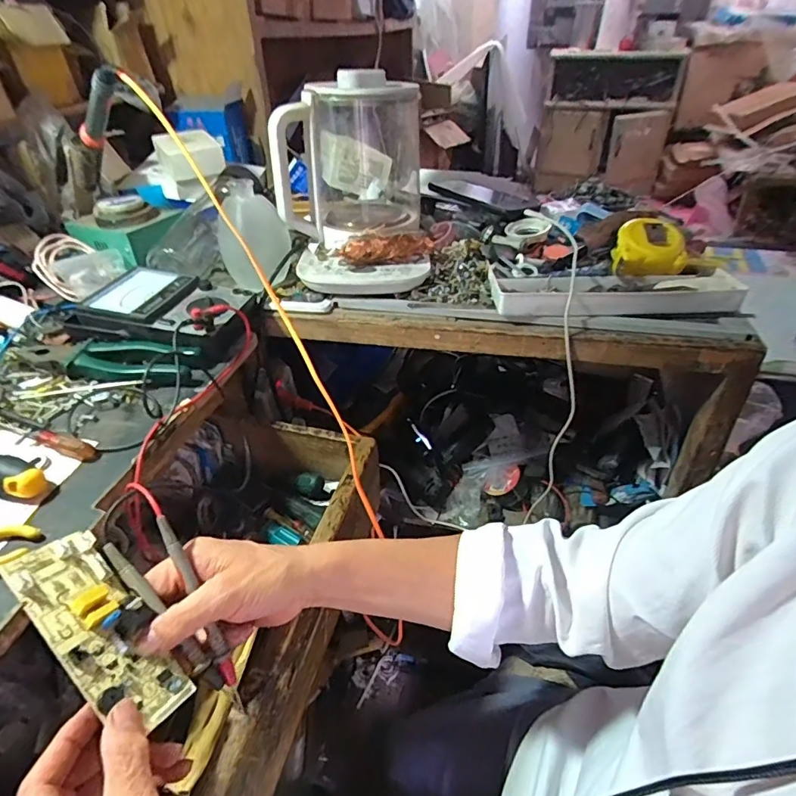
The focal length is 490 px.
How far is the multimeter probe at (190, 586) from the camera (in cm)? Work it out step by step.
Edge pixels: (156, 516), (242, 713)
Actual span across the view ≈ 15.5 cm
Span in pixels = √((242 − 156)² + (713 − 516)²) = 215 px
Depth = focal length × actual span ÷ span in pixels = 490 × 15.5 ÷ 215 = 35.3 cm
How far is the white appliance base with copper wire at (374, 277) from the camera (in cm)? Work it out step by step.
Edge pixels: (296, 265), (427, 278)
Actual span across the view ≈ 16.5 cm
Span in pixels = √((427 − 296)² + (278 − 265)²) = 132 px
Depth = focal length × actual span ÷ span in pixels = 490 × 16.5 ÷ 132 = 61.2 cm
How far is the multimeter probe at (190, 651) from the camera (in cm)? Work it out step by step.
Edge pixels: (104, 545), (241, 711)
Actual span across the view ≈ 15.3 cm
Span in pixels = √((241 − 104)² + (711 − 545)²) = 215 px
Depth = focal length × actual span ÷ span in pixels = 490 × 15.3 ÷ 215 = 34.9 cm
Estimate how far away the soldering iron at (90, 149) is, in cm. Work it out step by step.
Edge pixels: (104, 64), (76, 216)
Actual span across the view ≈ 19.0 cm
Span in pixels = √((104 − 76)² + (216 − 64)²) = 155 px
Depth = focal length × actual span ÷ span in pixels = 490 × 19.0 ÷ 155 = 60.1 cm
